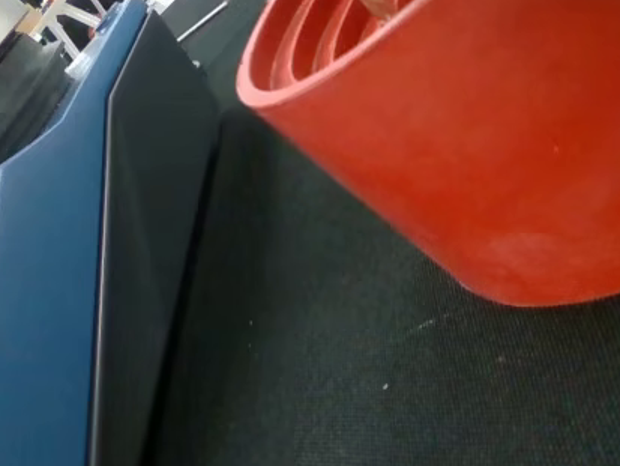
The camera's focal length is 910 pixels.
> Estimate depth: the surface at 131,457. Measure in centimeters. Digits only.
19.4
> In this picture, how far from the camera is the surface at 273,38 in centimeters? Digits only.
16.3
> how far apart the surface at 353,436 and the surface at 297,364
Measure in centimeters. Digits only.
3.3
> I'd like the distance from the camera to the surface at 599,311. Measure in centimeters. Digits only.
12.5
